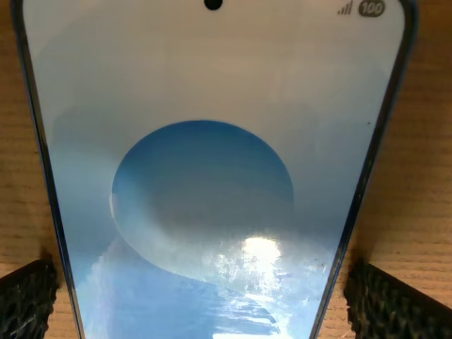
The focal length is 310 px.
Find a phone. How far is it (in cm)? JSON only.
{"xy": [212, 102], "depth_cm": 6.3}
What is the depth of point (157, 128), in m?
0.067
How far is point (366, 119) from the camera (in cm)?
6.5
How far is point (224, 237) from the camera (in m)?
0.079
